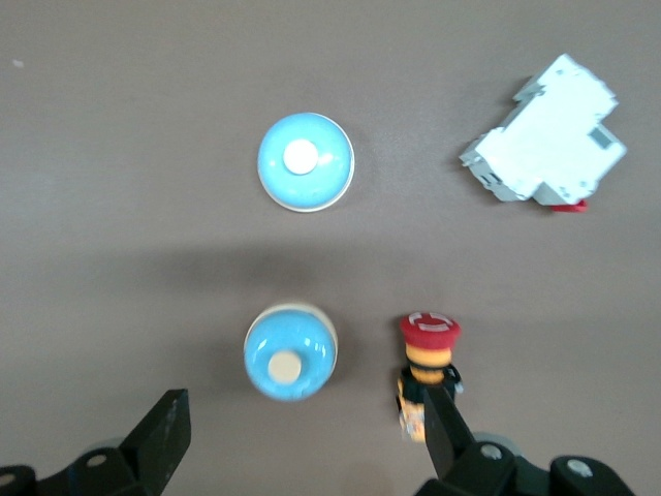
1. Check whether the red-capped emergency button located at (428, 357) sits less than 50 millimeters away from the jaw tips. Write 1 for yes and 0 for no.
0
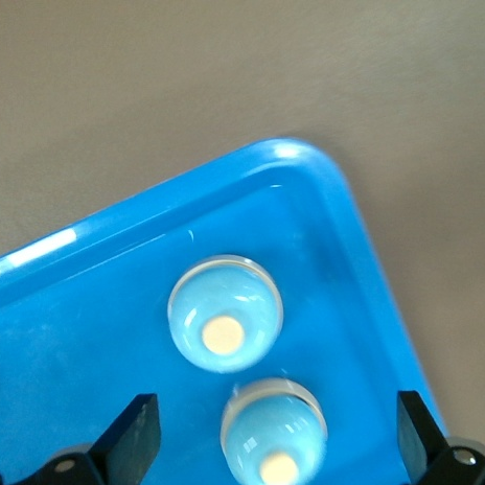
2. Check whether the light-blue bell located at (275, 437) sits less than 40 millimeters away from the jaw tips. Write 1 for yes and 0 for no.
0
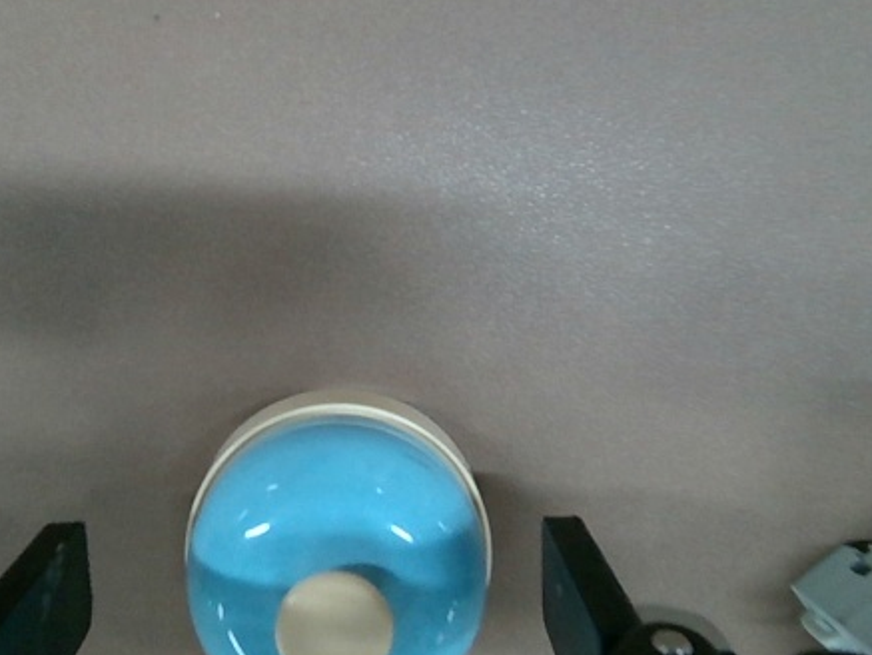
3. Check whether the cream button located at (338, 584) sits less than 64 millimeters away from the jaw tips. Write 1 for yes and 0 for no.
1
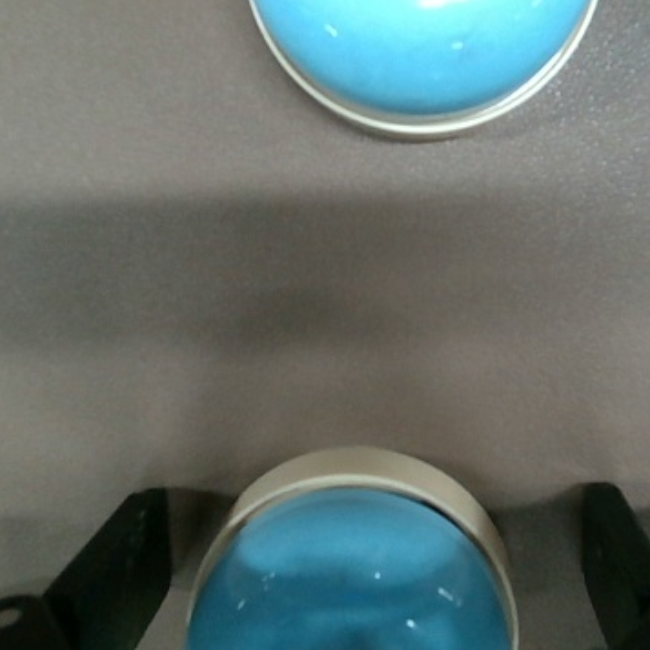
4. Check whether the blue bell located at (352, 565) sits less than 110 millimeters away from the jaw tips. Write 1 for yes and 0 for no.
1
